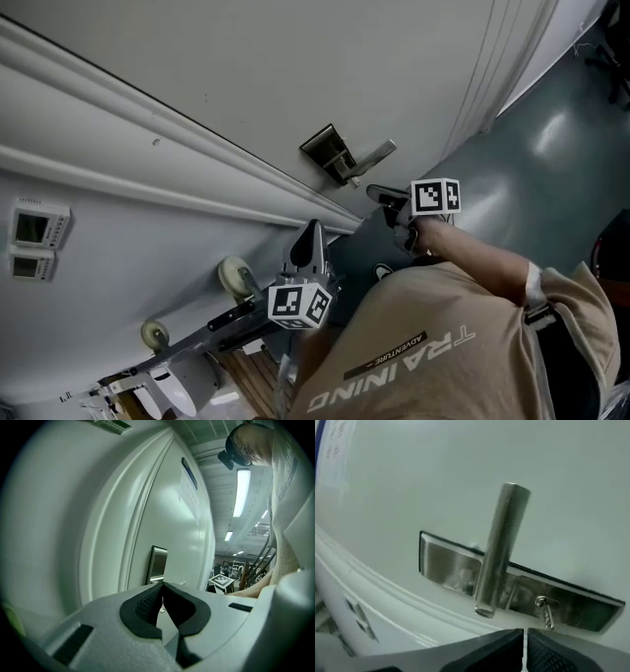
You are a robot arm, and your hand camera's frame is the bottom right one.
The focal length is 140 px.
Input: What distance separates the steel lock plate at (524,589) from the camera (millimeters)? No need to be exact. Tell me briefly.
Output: 162 mm, roughly.
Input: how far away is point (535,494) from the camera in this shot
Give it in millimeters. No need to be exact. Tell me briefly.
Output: About 136 mm.
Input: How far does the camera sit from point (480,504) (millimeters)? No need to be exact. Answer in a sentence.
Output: It's roughly 167 mm from the lens.
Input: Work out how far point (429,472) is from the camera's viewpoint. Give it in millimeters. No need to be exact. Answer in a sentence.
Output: That's 184 mm.
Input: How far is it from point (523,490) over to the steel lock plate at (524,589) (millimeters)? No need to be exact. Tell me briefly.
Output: Roughly 124 mm.
